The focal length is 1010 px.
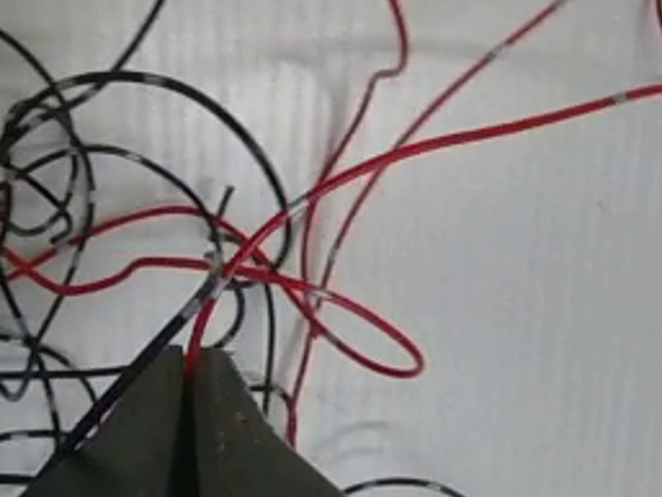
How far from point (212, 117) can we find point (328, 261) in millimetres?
39

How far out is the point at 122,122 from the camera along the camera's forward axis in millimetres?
191

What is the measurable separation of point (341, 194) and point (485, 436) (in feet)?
0.222

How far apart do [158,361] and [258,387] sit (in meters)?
0.080

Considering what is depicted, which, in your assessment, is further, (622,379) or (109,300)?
(622,379)

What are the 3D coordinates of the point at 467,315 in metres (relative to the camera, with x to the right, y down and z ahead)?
(0.029, 0.015, 0.226)

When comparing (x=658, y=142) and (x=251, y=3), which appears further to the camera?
(x=658, y=142)

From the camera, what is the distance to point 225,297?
20.6 centimetres

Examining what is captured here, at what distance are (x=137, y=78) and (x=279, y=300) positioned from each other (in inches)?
2.12

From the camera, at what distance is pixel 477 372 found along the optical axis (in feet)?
0.756

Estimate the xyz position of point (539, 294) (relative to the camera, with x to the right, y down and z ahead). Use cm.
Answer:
(4.5, 1.0, 23.2)

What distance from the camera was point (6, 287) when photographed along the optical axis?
0.619 feet

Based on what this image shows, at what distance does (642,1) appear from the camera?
22.5 centimetres

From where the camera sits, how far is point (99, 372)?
0.199 m

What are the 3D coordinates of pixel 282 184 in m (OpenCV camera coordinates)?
(-0.010, -0.013, 0.205)

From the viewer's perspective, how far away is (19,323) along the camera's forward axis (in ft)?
0.628

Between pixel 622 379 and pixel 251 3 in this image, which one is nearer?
pixel 251 3

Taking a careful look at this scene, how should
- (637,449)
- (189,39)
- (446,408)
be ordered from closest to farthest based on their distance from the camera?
1. (189,39)
2. (446,408)
3. (637,449)

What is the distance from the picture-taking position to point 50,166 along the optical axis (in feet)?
0.615

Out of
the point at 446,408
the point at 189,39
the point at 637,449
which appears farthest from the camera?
the point at 637,449

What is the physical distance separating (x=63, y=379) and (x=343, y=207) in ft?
0.220

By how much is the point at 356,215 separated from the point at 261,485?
12.4cm

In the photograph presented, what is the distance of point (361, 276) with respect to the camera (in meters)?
0.216
